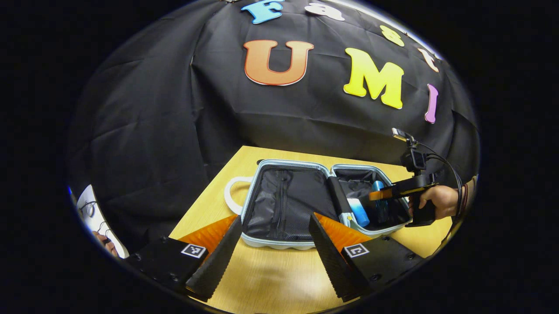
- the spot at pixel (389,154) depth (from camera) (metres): 0.59
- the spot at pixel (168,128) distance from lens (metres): 0.48
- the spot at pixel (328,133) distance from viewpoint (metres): 0.59
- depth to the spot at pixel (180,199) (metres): 0.63
